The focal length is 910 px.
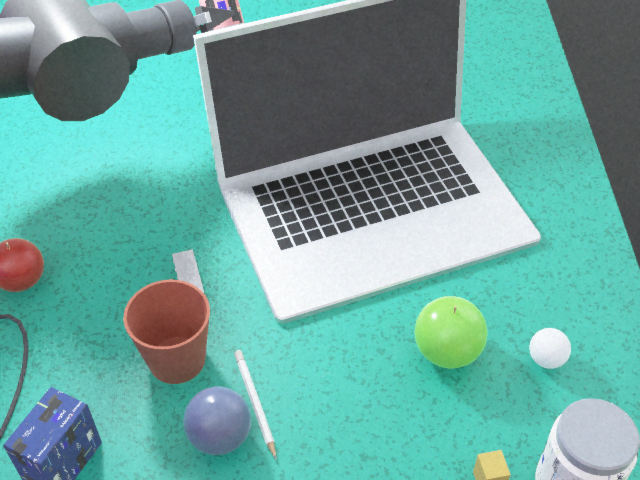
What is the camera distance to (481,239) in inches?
42.52

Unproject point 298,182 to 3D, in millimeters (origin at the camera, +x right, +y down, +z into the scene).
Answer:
(-27, -72, 1141)

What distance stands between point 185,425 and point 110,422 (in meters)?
0.100

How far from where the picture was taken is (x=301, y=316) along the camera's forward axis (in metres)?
1.015

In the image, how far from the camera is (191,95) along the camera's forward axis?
1.271 m

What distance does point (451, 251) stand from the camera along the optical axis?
3.504 feet

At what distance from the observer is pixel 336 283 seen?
1.037 m

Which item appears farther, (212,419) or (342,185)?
(342,185)

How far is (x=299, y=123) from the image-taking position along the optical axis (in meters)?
1.125

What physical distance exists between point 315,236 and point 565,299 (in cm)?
29.9

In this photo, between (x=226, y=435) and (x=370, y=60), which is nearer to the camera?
(x=226, y=435)

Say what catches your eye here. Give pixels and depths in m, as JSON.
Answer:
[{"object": "pencil", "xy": [255, 402], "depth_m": 0.940}, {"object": "jar", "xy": [590, 444], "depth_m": 0.801}]

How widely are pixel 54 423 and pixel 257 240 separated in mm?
337

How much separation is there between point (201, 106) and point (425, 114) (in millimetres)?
311

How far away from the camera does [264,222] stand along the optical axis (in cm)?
109.9

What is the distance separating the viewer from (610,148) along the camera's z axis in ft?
7.957

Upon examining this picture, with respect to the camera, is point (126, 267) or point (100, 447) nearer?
point (100, 447)

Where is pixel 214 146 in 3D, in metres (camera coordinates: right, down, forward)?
(-0.128, -0.114, 1.101)
